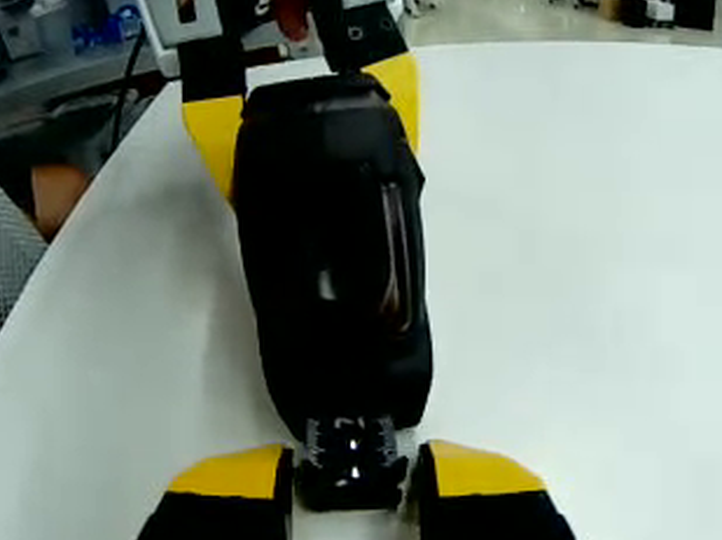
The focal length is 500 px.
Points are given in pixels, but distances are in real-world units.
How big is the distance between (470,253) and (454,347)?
0.052 metres

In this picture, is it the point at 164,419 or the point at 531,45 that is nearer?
the point at 164,419

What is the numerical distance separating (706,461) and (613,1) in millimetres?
4550

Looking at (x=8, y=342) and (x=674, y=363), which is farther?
(x=8, y=342)

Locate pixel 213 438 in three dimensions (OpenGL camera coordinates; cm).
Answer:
(-4.5, -5.2, -14.1)

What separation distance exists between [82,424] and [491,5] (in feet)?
15.058

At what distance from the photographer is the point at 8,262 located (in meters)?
0.209

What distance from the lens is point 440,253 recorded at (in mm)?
203

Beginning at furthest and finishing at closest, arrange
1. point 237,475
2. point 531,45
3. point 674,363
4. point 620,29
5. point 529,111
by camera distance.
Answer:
point 620,29 > point 531,45 > point 529,111 > point 674,363 > point 237,475

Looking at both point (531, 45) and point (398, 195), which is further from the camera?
point (531, 45)

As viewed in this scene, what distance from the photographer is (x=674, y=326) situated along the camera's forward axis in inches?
6.19

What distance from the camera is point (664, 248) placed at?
191mm

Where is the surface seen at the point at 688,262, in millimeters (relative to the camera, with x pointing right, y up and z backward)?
(143, -1, -182)

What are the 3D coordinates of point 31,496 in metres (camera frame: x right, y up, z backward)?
(-0.103, -0.076, -0.120)

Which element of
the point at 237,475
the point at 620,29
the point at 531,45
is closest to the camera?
the point at 237,475

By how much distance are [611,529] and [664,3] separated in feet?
15.504

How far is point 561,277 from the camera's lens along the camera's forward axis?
0.606 ft

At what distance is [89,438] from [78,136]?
4.153 feet

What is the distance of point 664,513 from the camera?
0.106 metres

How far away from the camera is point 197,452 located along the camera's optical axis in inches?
5.40

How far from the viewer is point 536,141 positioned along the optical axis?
10.99 inches

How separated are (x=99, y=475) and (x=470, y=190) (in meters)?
0.205

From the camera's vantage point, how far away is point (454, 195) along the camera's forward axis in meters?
0.239
